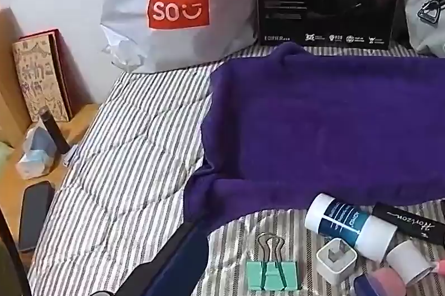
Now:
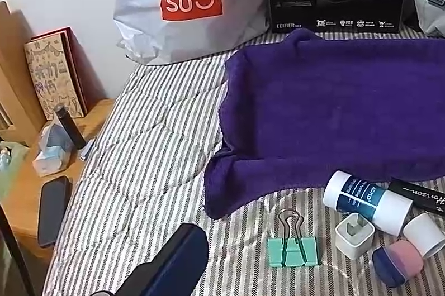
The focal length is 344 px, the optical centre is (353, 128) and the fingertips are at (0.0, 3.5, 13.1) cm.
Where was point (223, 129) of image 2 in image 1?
[204, 145]
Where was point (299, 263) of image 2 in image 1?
[278, 287]
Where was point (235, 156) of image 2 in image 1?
[215, 175]
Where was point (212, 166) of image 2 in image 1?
[192, 184]
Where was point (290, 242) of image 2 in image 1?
[270, 265]
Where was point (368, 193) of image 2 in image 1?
[351, 218]
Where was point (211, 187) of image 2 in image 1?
[190, 206]
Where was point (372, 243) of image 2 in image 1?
[353, 269]
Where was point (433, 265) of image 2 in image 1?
[417, 292]
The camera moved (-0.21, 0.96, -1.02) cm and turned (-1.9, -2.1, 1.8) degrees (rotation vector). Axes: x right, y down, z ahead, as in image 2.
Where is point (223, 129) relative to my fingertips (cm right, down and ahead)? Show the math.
In image 1: (204, 145)
Lens distortion: too large to triangulate
Depth by eye ≈ 33.2 cm
Right of the camera ≈ -13.2 cm
Down from the camera ≈ 0.1 cm
From the fingertips = (right, down, depth) − fingertips = (-13.2, 0.1, 33.2) − (0.0, 3.5, 13.1) = (-13.2, -3.4, 20.1) cm
Between the fingers? no
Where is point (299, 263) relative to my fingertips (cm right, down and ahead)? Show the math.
In image 1: (278, 287)
Lens distortion: too large to triangulate
Depth by eye ≈ 27.3 cm
Right of the camera ≈ -4.6 cm
Down from the camera ≈ 11.5 cm
From the fingertips = (right, down, depth) − fingertips = (-4.6, 11.5, 27.3) − (0.0, 3.5, 13.1) = (-4.6, 8.0, 14.2) cm
Between the fingers? no
